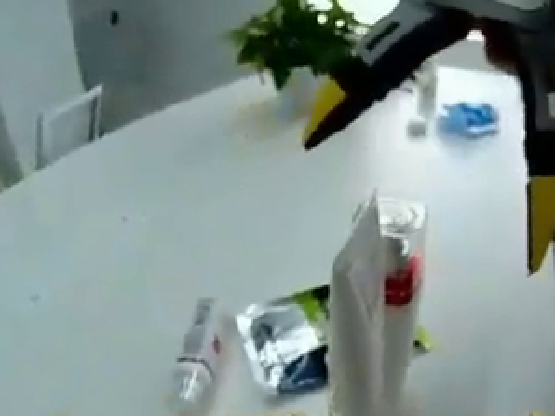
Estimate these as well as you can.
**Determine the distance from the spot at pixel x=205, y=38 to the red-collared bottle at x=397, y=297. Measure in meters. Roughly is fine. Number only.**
2.67

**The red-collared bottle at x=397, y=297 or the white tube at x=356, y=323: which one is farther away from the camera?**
red-collared bottle

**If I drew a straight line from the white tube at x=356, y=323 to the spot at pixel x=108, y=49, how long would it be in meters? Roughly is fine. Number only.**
3.30

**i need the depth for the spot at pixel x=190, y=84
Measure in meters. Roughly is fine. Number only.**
2.74

